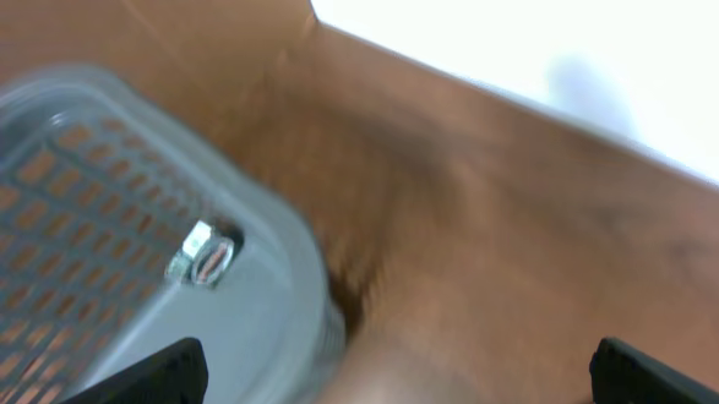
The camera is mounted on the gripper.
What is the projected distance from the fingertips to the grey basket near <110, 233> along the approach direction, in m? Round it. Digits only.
0.27
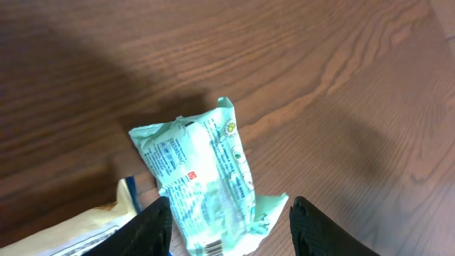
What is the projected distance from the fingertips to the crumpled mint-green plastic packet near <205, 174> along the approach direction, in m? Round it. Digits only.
0.05
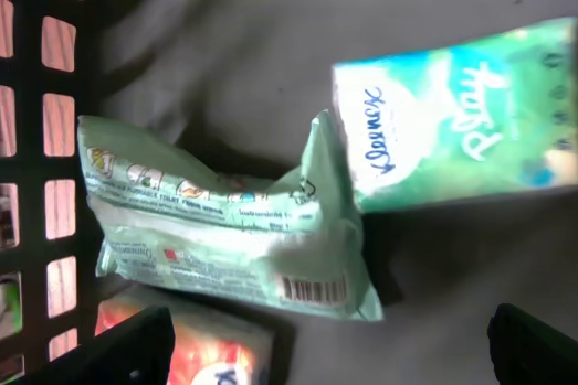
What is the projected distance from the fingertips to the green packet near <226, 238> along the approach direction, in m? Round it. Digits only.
0.04
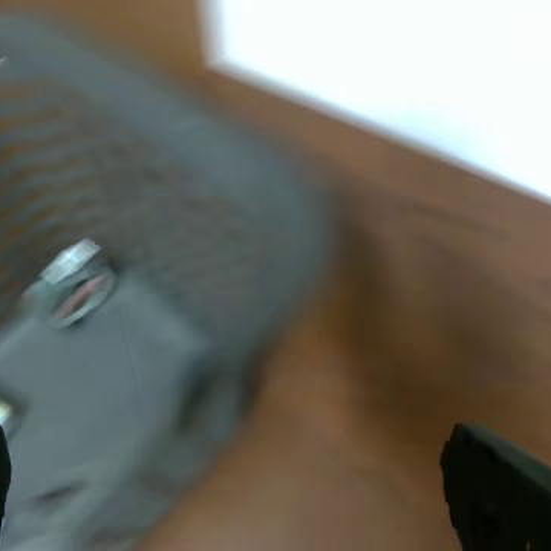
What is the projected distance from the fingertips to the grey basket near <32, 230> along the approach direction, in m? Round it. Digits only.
0.34
